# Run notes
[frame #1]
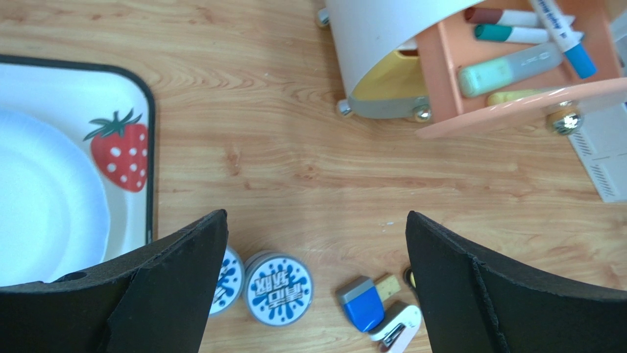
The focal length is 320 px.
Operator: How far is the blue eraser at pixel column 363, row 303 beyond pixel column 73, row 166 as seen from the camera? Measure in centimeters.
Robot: 8.5 cm
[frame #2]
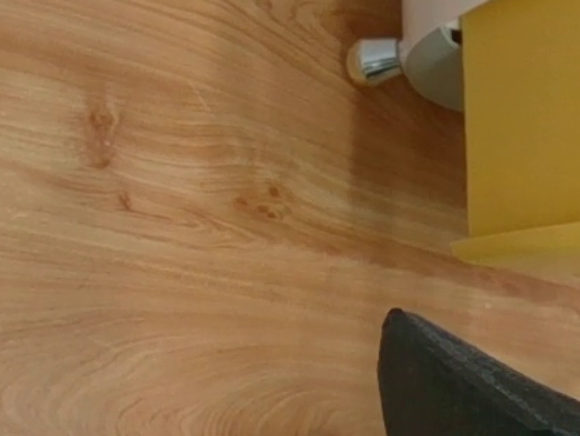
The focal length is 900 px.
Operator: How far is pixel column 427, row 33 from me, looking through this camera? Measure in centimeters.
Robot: 39.8 cm
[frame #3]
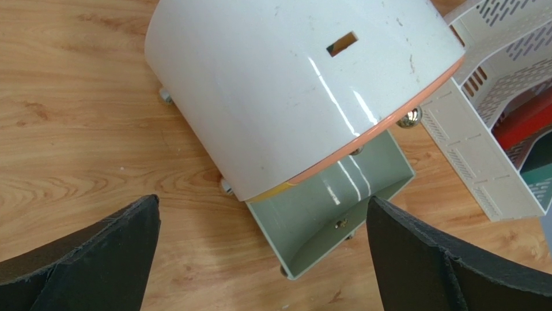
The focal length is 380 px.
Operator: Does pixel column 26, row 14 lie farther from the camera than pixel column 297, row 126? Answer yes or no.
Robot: yes
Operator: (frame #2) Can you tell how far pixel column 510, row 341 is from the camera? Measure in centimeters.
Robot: 51.0 cm
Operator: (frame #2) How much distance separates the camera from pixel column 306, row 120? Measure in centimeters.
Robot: 44.8 cm
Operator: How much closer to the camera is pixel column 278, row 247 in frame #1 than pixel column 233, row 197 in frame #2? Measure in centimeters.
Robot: 5.6 cm
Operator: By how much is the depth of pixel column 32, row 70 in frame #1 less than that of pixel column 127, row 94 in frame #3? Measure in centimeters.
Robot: 11.0 cm
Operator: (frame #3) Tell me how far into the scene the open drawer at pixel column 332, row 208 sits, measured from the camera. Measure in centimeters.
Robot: 47.1 cm
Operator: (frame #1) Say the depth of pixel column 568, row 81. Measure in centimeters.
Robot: 28.3 cm
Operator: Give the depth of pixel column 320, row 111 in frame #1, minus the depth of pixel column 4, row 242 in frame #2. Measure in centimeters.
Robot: 5.5 cm
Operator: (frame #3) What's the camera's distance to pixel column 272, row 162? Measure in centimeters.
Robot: 27.0 cm
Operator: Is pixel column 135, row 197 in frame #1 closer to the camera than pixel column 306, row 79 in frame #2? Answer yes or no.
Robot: yes
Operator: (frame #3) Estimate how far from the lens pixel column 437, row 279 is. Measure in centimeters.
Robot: 8.9 cm
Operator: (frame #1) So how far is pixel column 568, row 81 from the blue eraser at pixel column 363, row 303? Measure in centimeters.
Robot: 29.8 cm
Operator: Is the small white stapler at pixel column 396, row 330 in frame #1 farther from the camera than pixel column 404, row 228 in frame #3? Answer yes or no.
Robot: yes
